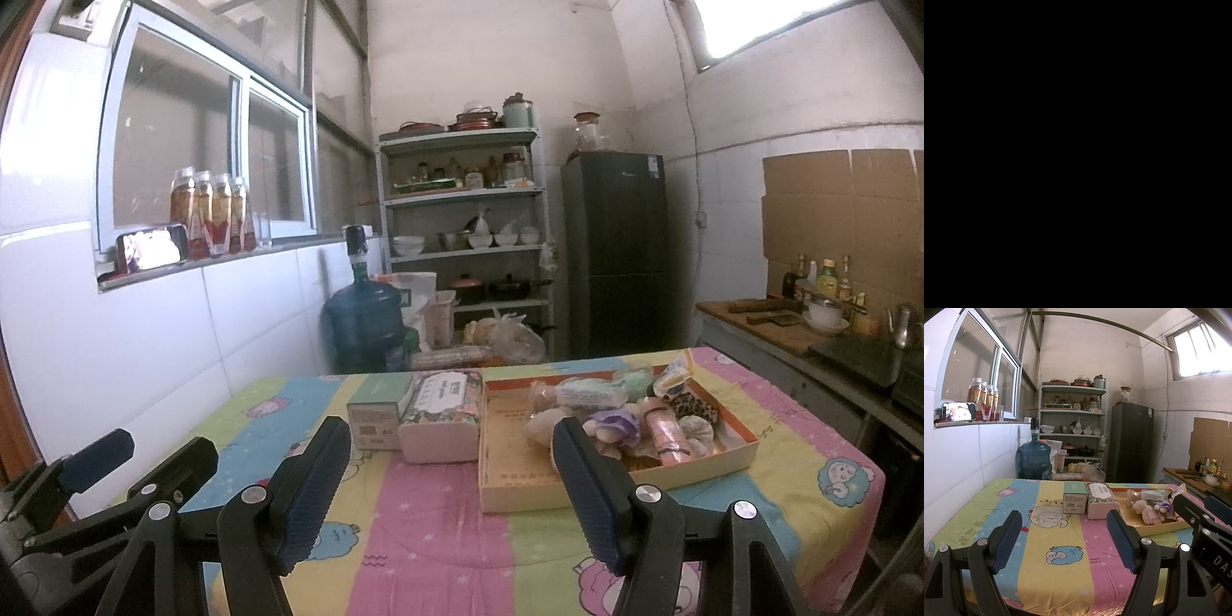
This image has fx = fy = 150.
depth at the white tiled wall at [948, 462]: 29.9 cm.
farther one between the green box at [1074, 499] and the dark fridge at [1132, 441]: The dark fridge.
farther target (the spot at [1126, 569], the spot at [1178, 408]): The spot at [1178, 408].
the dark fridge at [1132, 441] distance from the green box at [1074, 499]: 186.6 cm.
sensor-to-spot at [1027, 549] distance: 24.5 cm.
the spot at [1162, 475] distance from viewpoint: 197.2 cm.
